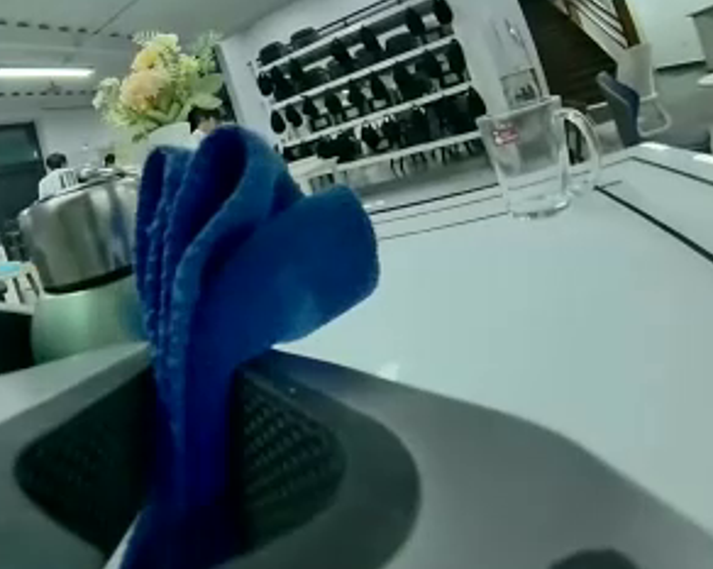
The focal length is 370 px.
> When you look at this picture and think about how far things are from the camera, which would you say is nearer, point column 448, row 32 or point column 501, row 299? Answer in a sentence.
Of point column 448, row 32 and point column 501, row 299, the lower depth value goes to point column 501, row 299.
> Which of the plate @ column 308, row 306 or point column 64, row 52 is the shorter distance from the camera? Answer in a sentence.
I can't spot any plate.
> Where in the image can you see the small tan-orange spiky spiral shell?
I don't see the small tan-orange spiky spiral shell anywhere in the frame.
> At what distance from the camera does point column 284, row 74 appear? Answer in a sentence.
In camera coordinates, point column 284, row 74 has a depth of 3.18 m.
